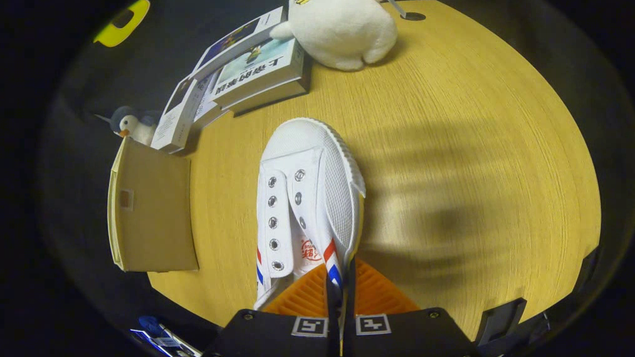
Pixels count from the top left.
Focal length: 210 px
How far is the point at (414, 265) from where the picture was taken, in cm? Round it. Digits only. 17
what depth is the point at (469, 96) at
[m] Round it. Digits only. 0.18
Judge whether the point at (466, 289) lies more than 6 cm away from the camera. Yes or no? yes
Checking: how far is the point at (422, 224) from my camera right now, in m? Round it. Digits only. 0.18
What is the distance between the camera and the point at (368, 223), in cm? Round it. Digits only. 20
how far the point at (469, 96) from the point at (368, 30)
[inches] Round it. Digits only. 6
